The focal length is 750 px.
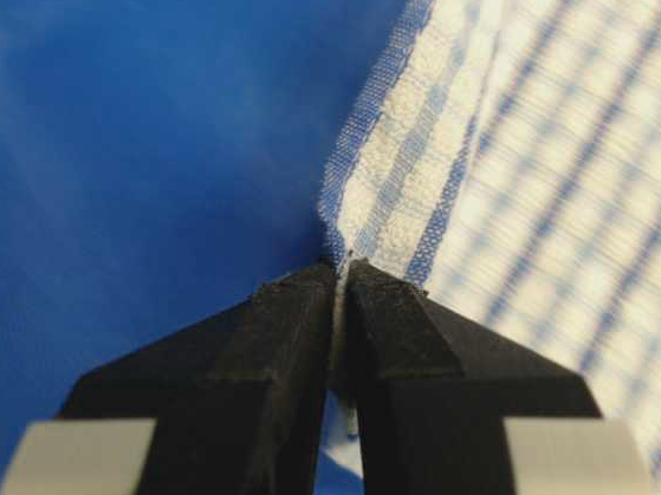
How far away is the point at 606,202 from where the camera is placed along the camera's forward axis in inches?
7.17

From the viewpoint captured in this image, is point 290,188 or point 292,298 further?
point 290,188

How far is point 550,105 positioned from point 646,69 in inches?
1.12

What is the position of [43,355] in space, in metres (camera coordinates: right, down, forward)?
(-0.065, 0.024, 0.171)

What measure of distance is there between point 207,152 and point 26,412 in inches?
2.86

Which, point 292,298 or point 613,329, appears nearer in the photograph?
point 292,298

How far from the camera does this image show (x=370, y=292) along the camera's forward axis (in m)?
0.127

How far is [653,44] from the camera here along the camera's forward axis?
0.195 metres

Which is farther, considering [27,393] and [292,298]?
[27,393]

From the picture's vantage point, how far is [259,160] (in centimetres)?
18.3

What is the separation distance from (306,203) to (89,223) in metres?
0.052

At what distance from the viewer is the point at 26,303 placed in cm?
17.5

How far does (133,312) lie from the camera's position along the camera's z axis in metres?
0.173

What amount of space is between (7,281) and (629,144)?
15.4 centimetres

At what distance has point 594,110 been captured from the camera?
18.9cm

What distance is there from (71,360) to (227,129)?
0.216 feet

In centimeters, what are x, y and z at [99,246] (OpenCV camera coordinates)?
(-5.4, 0.0, 17.8)

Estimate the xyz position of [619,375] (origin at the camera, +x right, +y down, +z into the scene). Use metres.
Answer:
(0.066, 0.029, 0.171)

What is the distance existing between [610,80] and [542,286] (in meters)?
0.058

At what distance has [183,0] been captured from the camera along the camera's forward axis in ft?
0.646

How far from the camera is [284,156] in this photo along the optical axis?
18.3cm
